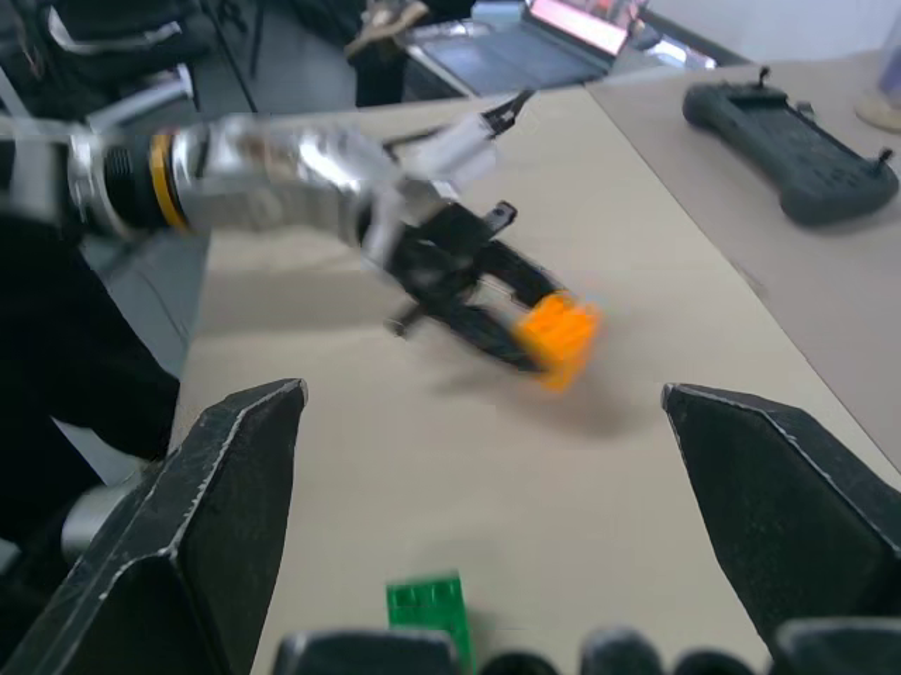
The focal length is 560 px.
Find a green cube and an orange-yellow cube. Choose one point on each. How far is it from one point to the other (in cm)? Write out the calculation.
Green cube: at (425, 608), depth ≈ 21.6 cm
Orange-yellow cube: at (555, 326), depth ≈ 29.7 cm
Offset across the image ≈ 12.9 cm
Depth offset = 29.7 − 21.6 = 8.1 cm
Straight-line distance = √(offset across the image² + depth offset²) = √(12.9² + 8.1²) = 15.2 cm
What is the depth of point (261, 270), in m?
0.42
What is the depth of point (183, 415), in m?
0.33
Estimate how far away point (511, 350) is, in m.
0.29
